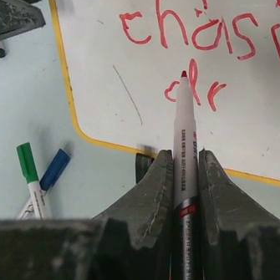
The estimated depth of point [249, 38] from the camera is 0.23 meters.
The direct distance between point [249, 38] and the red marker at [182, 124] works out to 0.12 meters.
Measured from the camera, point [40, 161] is 0.39 meters away.
